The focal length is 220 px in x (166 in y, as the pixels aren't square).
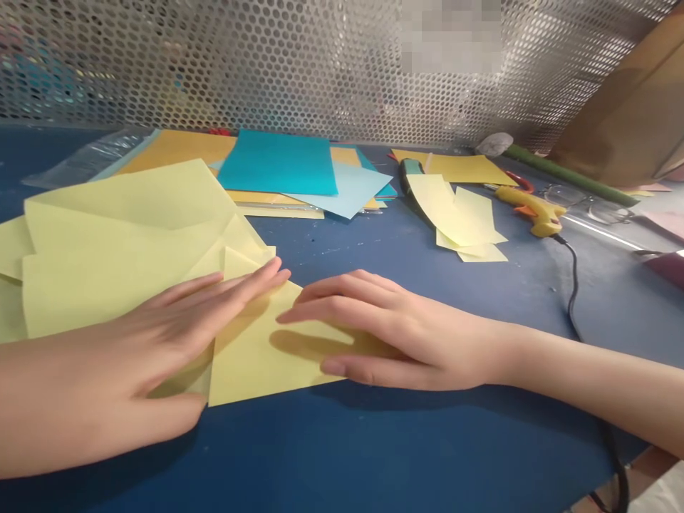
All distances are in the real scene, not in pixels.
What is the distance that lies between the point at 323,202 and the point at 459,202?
8.08 inches

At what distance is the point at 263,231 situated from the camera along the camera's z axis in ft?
0.75

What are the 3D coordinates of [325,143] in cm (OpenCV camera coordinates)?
(-2.9, -26.0, 38.5)

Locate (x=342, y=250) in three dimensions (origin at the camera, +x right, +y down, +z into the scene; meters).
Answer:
(0.000, -0.009, 0.228)

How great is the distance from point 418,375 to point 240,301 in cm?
11.5

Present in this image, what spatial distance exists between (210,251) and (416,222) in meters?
0.23

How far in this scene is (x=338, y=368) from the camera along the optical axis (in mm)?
127

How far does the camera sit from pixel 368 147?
1.412ft

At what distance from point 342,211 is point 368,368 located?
0.663 ft

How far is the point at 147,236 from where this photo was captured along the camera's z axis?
0.19 meters

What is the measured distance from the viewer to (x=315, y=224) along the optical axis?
0.25m

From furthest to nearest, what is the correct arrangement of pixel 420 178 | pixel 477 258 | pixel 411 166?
pixel 411 166 → pixel 420 178 → pixel 477 258

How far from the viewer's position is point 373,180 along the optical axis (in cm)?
32.2

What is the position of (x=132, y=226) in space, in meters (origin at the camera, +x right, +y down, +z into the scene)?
(-0.184, -0.036, 0.193)

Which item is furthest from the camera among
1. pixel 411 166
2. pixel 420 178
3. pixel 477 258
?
pixel 411 166

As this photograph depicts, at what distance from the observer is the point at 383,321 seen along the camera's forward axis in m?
0.13

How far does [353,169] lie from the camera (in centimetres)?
33.8

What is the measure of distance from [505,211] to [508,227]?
4.9 cm

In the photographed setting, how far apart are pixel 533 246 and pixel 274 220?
12.86 inches

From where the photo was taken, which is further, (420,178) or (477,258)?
(420,178)

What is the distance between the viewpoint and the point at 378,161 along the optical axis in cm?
38.9

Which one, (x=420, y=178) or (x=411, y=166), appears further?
(x=411, y=166)
